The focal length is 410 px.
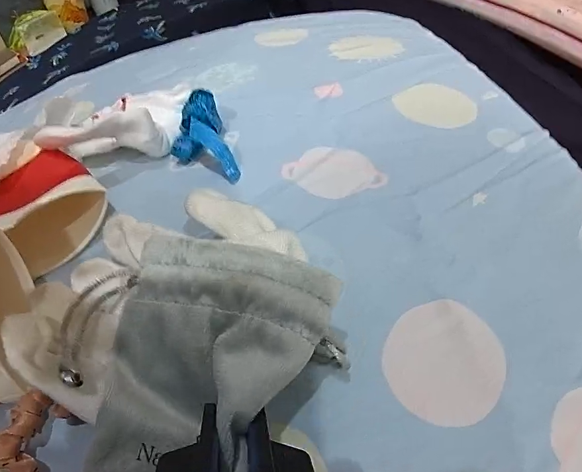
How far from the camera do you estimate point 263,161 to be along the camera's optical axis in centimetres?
22.2

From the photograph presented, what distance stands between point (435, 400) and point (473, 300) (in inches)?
1.77

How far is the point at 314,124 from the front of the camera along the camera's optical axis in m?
0.24

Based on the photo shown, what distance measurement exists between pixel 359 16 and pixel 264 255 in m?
0.37

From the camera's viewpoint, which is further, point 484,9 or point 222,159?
point 484,9

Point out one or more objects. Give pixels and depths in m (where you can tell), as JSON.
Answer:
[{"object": "pink beaded band", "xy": [21, 454]}, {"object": "blue planet-print tablecloth", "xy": [432, 150], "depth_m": 0.214}, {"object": "blue clip", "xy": [206, 133], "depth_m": 0.211}, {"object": "white sock", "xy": [127, 127], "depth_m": 0.215}, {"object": "grey drawstring pouch", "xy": [213, 328], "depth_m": 0.121}]

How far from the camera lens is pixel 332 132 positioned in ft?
0.77

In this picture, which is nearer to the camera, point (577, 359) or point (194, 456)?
point (194, 456)

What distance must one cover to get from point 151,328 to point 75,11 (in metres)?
0.90

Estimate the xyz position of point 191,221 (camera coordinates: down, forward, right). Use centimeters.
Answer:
(-0.8, 19.5, -4.8)

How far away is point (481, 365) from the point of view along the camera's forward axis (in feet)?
0.43

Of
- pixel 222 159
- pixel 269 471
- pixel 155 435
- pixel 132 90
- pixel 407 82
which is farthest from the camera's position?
pixel 132 90

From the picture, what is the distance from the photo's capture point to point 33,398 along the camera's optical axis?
0.419 ft

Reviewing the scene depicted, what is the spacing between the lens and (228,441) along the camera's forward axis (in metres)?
0.10

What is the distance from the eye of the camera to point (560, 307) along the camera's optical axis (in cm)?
14.2

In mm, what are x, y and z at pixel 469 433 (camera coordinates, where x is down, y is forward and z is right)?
(62, 115, 62)

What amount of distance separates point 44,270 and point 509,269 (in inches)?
8.78

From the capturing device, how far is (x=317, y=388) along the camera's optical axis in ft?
0.44
